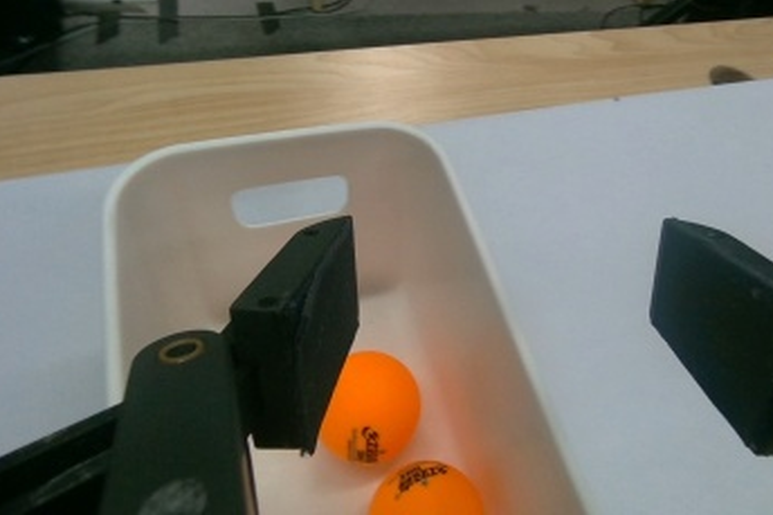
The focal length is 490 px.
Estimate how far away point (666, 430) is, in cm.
22.4
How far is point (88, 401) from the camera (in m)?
0.19
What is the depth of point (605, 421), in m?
0.22
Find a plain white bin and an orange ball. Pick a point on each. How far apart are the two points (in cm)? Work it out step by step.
Plain white bin: at (187, 257), depth ~ 17.7 cm
Orange ball: at (367, 428), depth ~ 17.9 cm
Offset across the image ~ 9.1 cm
Depth offset = 17.9 - 17.7 = 0.2 cm
Total distance = sqrt(offset across the image**2 + depth offset**2) = sqrt(9.1**2 + 0.2**2) = 9.1 cm
